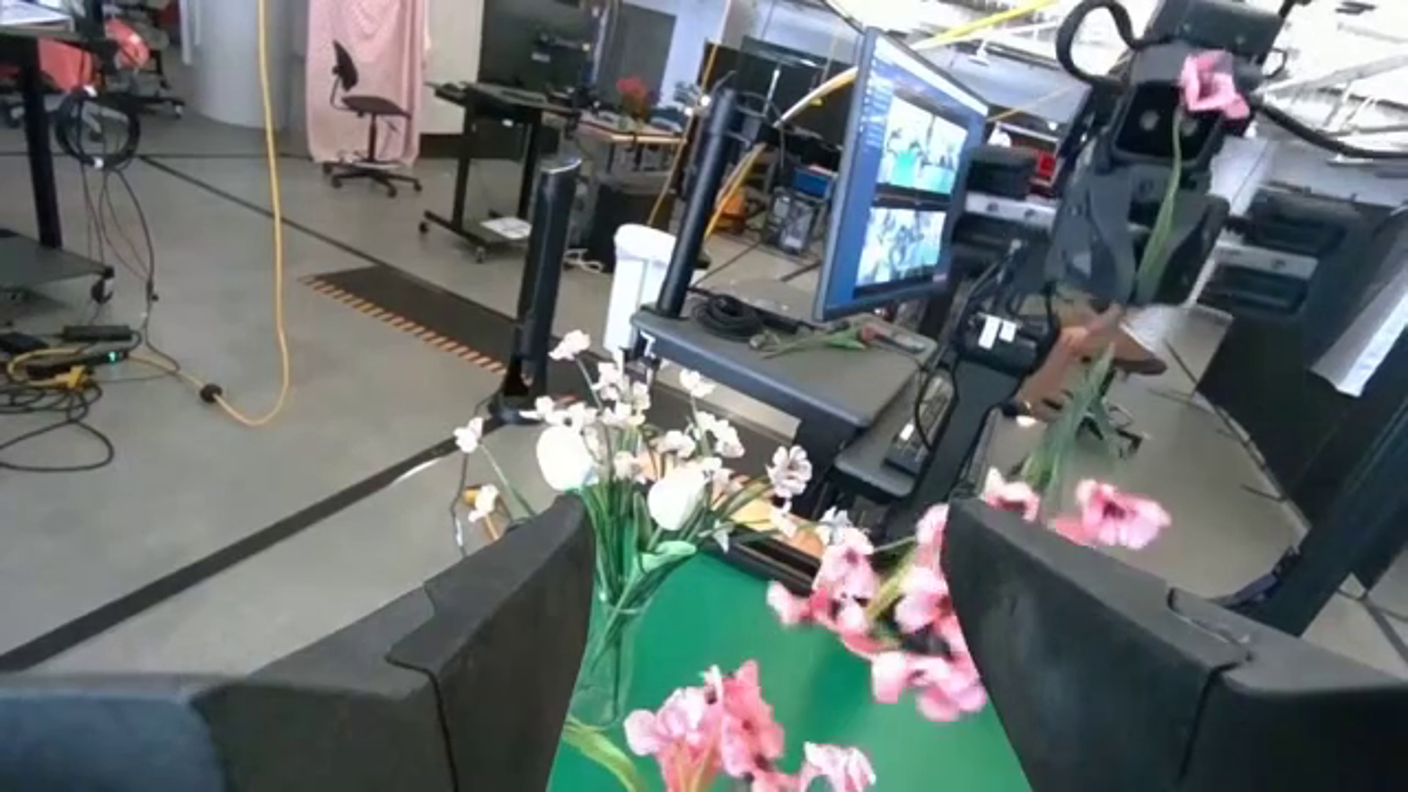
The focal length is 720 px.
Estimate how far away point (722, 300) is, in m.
1.32
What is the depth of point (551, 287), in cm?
254.7
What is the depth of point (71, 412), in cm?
212.4
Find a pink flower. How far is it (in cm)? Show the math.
Pixel: (1204, 80)
Endpoints: (1198, 53), (1218, 112)
Span in the image = sqrt((1218 - 1198)**2 + (112 - 53)**2) = 62 px
Physical span ~ 3.0 cm
Depth = focal length * physical span / span in the image = 720 * 3.0 / 62 = 34.8 cm
